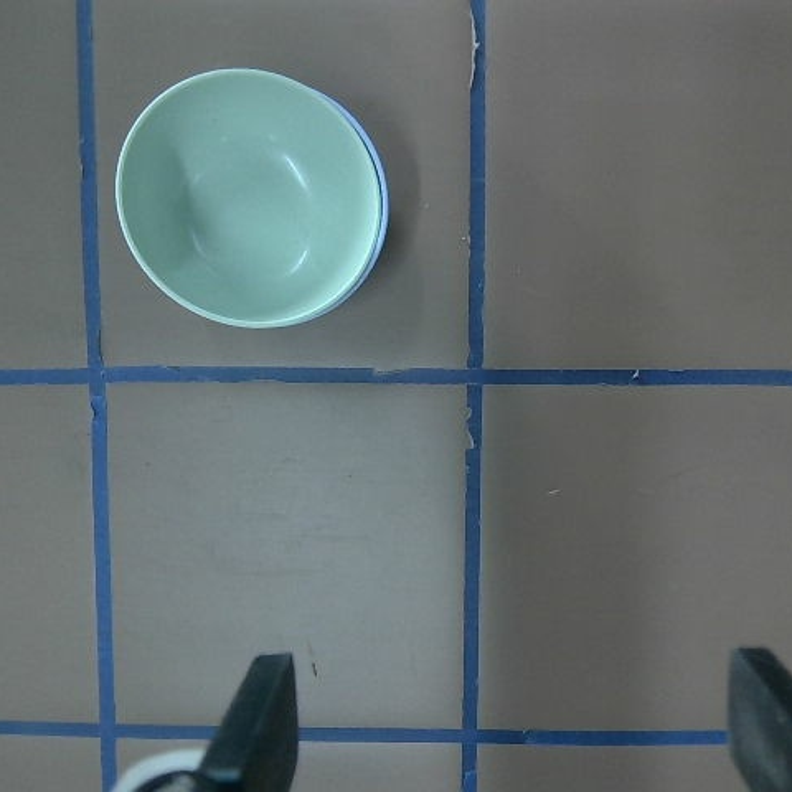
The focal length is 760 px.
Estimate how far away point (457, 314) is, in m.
0.48
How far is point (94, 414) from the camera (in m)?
0.49
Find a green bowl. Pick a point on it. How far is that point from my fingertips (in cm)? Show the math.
Where the fingertips would meet: at (507, 673), depth ≈ 16.0 cm
Green bowl: at (240, 200), depth ≈ 46.1 cm
Forward = object depth − fingertip depth = 46.1 − 16.0 = 30.1 cm
Right of the fingertips ≈ -13.8 cm
Down from the fingertips ≈ -17.7 cm
Distance = √(forward² + right² + down²) = √(30.1² + (-13.8)² + (-17.7)²) = 37.5 cm
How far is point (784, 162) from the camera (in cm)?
46.8
